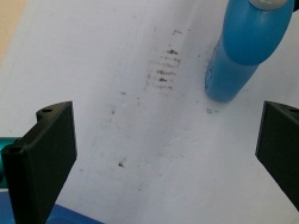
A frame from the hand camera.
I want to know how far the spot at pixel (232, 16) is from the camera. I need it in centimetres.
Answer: ~21.5 cm
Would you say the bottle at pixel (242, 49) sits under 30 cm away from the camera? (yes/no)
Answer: Yes
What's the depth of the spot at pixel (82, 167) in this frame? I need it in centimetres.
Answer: ~36.6 cm
